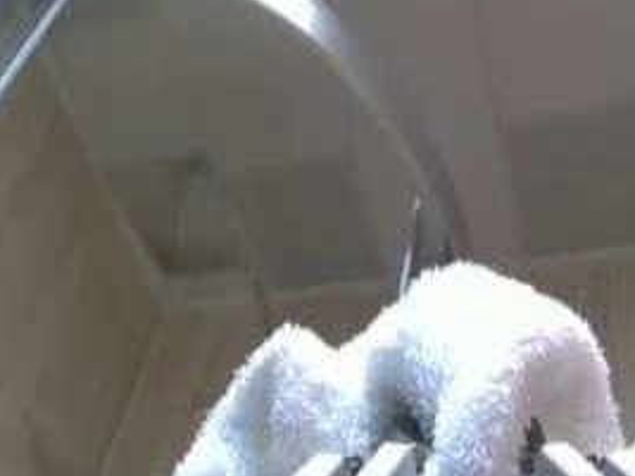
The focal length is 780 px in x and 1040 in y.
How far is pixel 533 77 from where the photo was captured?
137.8 cm

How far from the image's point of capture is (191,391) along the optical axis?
1.76m

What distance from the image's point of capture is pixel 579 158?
144.5 centimetres

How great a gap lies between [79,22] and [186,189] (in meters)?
0.41

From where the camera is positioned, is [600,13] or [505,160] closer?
[600,13]

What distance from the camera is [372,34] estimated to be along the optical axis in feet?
4.58

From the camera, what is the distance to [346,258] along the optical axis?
5.636 feet

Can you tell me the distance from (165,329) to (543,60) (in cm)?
101.8

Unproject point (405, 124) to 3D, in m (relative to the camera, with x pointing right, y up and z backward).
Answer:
(0.122, 0.117, -1.049)

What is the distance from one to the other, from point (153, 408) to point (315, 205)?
48.9 cm

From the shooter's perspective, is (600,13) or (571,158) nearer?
(600,13)

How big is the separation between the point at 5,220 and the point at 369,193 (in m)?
0.69

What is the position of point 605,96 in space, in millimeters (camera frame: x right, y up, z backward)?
(528, 196, -1362)

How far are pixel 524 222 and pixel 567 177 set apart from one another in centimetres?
12.2

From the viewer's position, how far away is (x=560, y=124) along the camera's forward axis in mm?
1417

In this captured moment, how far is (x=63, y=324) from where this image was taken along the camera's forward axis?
5.402 ft

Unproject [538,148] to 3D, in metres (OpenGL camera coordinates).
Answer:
(0.427, 0.131, -1.454)

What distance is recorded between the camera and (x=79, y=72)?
63.95 inches

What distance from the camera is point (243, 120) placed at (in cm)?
158.9

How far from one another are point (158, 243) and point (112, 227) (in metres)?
0.41
